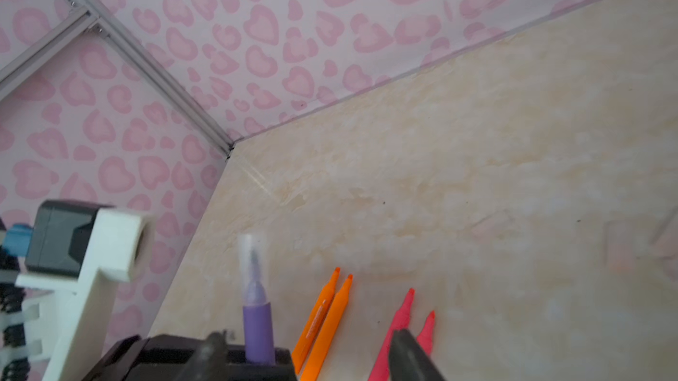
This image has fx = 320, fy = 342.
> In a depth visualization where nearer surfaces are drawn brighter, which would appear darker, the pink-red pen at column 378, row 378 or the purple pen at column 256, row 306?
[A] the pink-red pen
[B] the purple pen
[A]
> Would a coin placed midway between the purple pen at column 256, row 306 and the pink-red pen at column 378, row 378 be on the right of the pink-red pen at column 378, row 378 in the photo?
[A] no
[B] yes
[A]
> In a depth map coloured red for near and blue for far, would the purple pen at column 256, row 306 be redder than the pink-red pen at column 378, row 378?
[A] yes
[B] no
[A]
